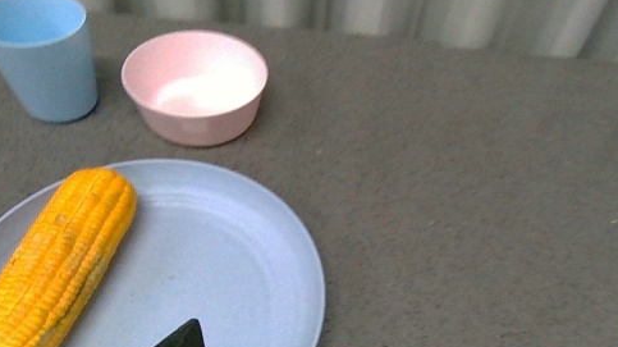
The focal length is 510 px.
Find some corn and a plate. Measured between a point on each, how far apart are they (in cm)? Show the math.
Corn: at (42, 290), depth ≈ 28.4 cm
Plate: at (215, 251), depth ≈ 36.3 cm
Difference across the image ≈ 7.7 cm
Depth difference = 36.3 − 28.4 = 7.9 cm
Distance = √(difference across the image² + depth difference²) = √(7.7² + 7.9²) = 11.0 cm
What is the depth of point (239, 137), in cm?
44.9
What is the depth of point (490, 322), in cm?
36.7
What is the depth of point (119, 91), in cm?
46.6
